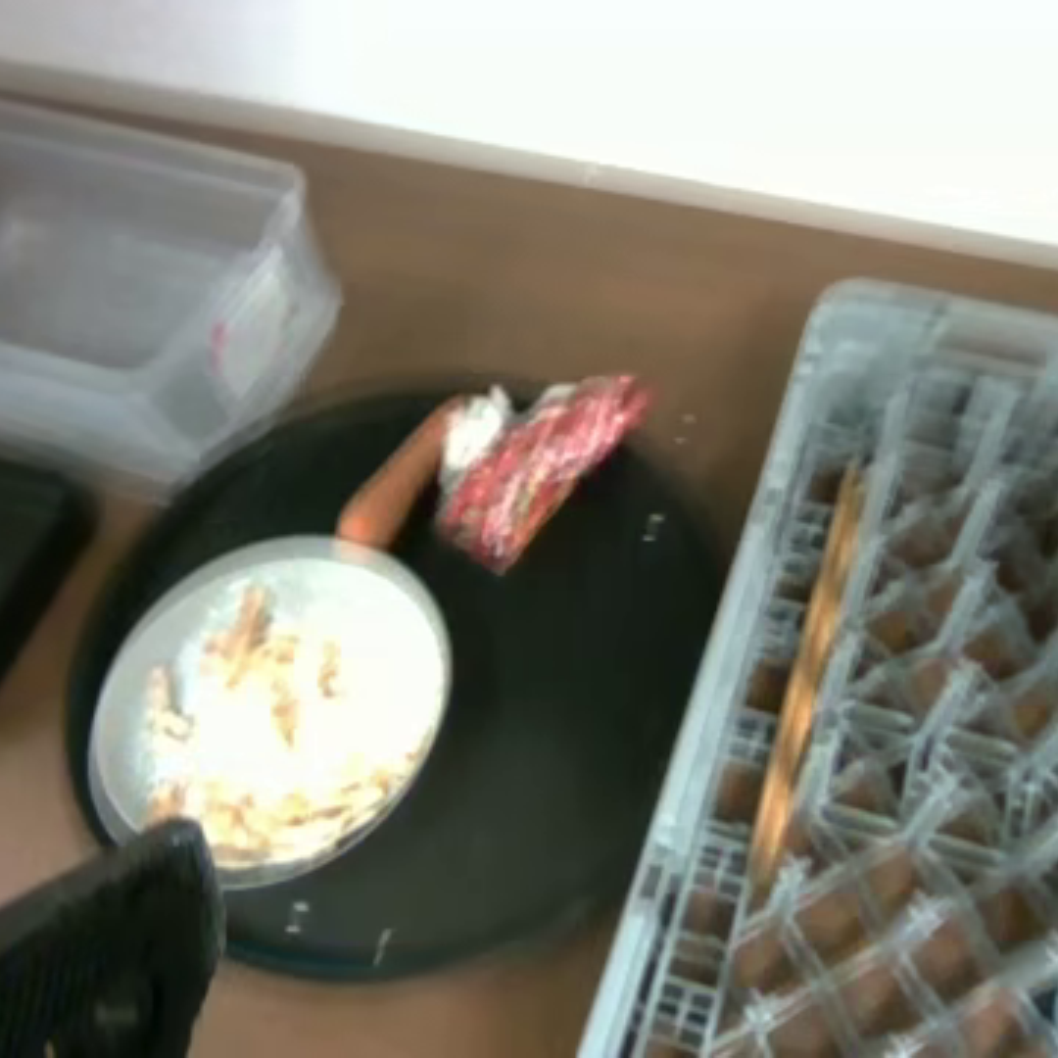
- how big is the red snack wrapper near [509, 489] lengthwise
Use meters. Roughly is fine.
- 0.14 m
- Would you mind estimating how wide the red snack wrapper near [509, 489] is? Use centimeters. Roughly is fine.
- 5 cm
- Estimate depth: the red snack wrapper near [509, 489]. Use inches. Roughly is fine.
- 22 in
